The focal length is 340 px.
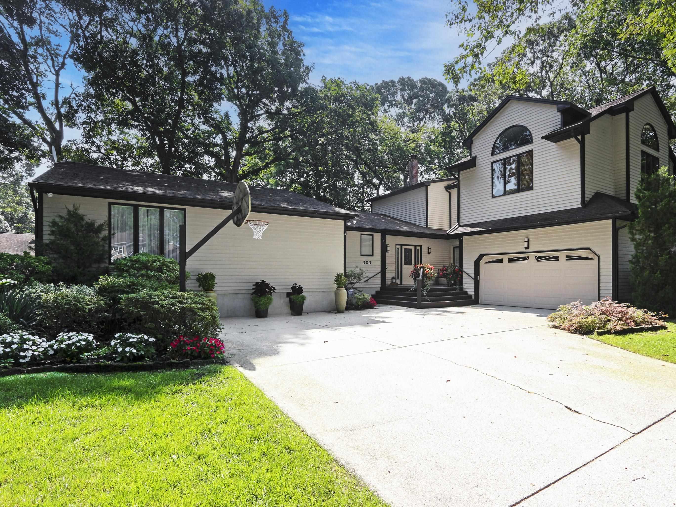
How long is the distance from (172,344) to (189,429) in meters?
2.43

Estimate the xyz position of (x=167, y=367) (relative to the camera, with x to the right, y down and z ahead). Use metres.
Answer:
(-2.33, 1.56, 4.67)

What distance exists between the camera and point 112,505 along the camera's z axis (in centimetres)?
191

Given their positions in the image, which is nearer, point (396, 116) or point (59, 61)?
point (59, 61)

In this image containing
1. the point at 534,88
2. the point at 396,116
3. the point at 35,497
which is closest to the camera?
the point at 35,497

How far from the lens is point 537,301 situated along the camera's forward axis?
12.1 meters

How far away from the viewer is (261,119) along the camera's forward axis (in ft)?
63.7

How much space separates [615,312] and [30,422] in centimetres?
996

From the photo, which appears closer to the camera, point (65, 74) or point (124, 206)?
point (124, 206)

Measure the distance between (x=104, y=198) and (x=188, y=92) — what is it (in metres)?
11.6

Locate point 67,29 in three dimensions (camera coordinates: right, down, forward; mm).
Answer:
(-12320, -10210, 15580)

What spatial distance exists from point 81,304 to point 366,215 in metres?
13.4

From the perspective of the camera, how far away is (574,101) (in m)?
19.6

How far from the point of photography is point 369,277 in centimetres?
1480

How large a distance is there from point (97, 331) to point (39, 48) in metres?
17.9

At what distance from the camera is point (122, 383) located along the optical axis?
3805 millimetres

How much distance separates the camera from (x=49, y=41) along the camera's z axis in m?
15.7

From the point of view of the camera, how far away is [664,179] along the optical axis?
360 inches

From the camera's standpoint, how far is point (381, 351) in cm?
576

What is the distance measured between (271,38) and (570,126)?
579 inches

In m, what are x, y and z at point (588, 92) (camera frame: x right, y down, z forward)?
(14.60, -9.37, 19.77)

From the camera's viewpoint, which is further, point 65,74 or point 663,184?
point 65,74

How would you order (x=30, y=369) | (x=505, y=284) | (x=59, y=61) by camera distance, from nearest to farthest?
(x=30, y=369), (x=505, y=284), (x=59, y=61)
